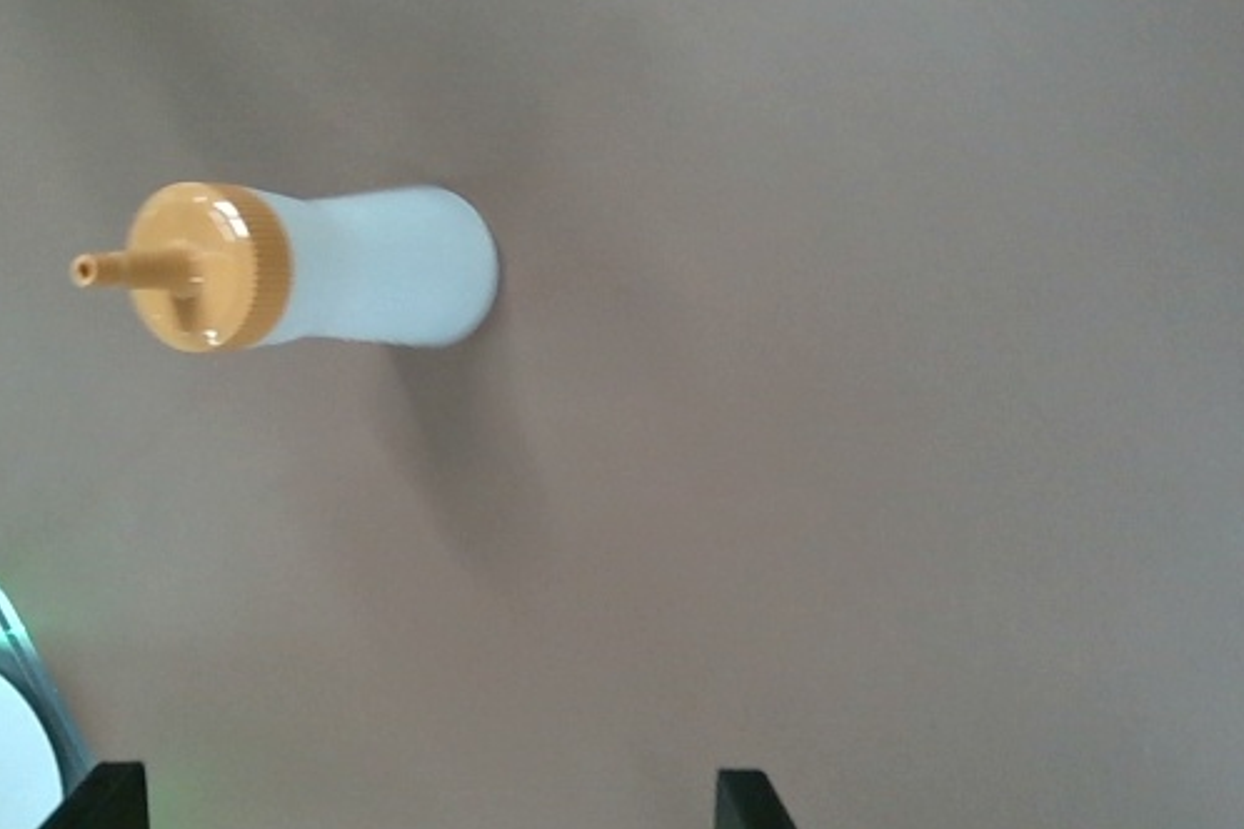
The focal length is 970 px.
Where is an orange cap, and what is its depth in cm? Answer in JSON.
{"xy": [206, 258], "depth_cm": 29.4}
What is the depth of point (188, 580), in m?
0.533
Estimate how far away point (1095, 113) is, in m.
0.322
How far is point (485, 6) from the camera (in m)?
0.412
